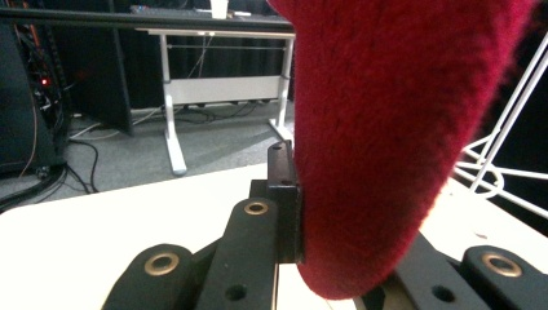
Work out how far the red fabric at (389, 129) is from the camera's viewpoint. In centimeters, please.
The camera is 4.8 centimeters from the red fabric at (389, 129).
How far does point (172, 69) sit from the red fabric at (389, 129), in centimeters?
That's roughly 183.6 centimeters.
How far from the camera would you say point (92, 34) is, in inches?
Somewhere near 53.9 inches.
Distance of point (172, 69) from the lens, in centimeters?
Roughly 169.2 centimeters from the viewpoint.
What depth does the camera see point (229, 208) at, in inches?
18.1 inches, roughly.
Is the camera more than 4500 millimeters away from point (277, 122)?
no
